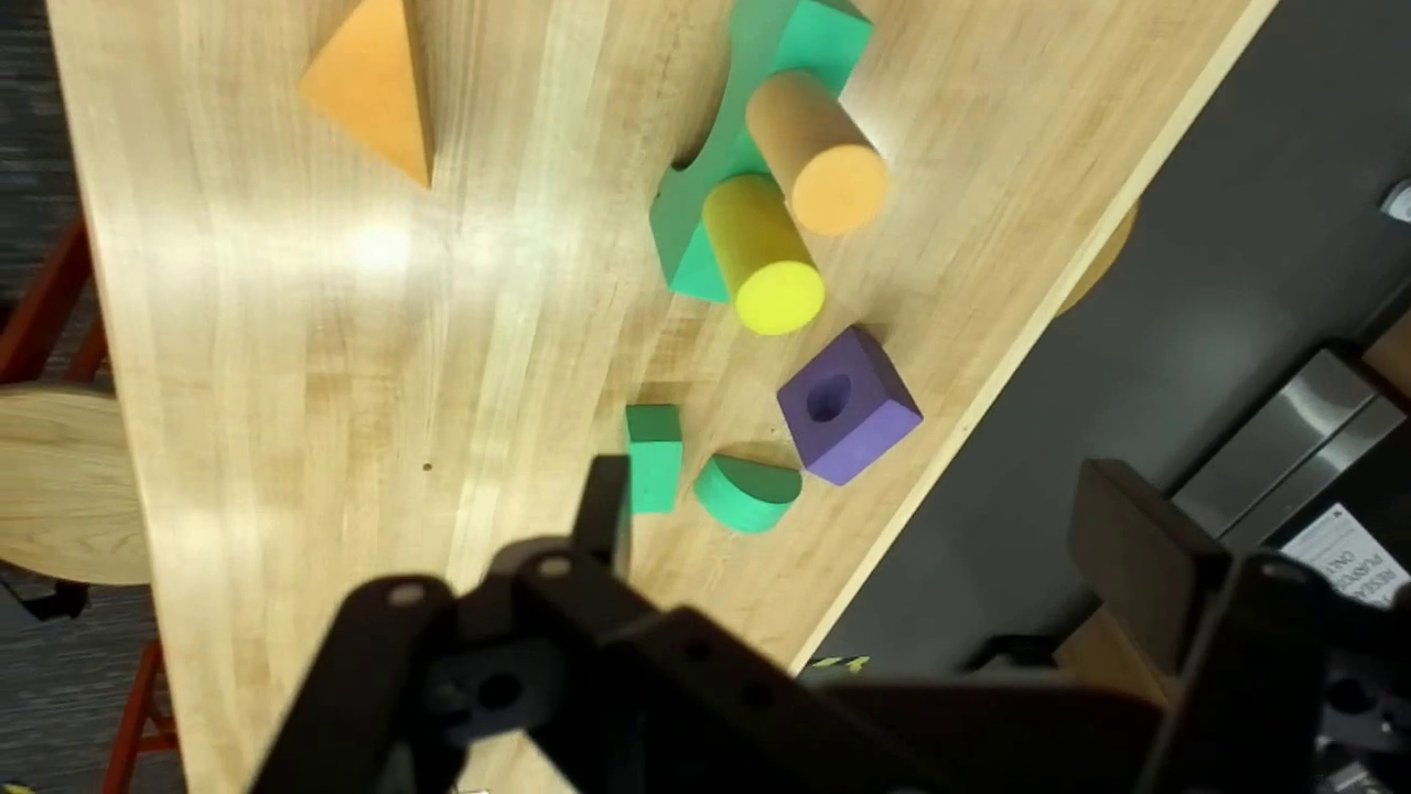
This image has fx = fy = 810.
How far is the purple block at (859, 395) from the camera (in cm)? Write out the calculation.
Actual size ≈ 8.3 cm
Edge pixels: (796, 446), (894, 367)
Size in pixels = √((894 − 796)² + (446 − 367)²) = 126 px
Distance = focal length × actual size ÷ size in pixels = 810 × 8.3 ÷ 126 = 53.4 cm
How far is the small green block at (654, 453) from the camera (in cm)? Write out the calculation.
Actual size ≈ 7.8 cm
Edge pixels: (653, 404), (657, 512)
Size in pixels = √((657 − 653)² + (512 − 404)²) = 108 px
Distance = focal length × actual size ÷ size in pixels = 810 × 7.8 ÷ 108 = 58.5 cm
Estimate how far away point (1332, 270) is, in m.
2.046
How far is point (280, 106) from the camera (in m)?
0.396
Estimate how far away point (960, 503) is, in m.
2.367
